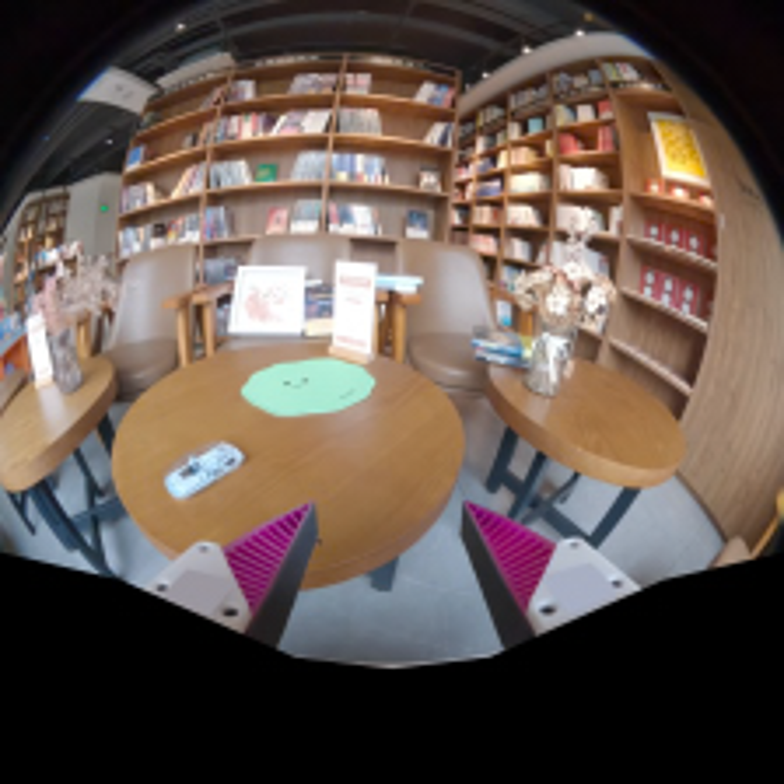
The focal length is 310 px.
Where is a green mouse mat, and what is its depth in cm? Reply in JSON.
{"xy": [309, 386], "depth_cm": 55.2}
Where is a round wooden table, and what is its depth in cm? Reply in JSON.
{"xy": [334, 474], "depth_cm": 36.1}
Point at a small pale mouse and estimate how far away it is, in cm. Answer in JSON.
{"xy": [204, 467], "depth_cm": 31.1}
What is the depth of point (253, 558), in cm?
9.5
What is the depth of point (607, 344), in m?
1.749
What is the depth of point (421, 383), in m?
0.611
